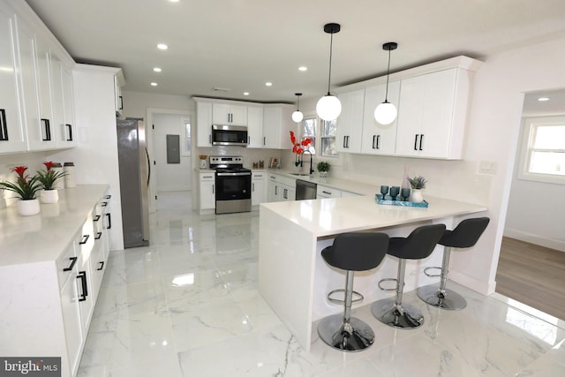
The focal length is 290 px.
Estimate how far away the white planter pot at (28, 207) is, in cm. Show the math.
Endpoints: (17, 207), (40, 207)
True size ≈ 16.5 cm
Apparent size = 40 − 17 = 23 px
Distance from the camera = focal length × true size / apparent size = 290 × 16.5 / 23 = 208.0 cm
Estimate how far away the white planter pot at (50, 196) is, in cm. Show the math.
Endpoints: (40, 196), (58, 196)
True size ≈ 16.2 cm
Apparent size = 58 − 40 = 18 px
Distance from the camera = focal length × true size / apparent size = 290 × 16.2 / 18 = 261.0 cm
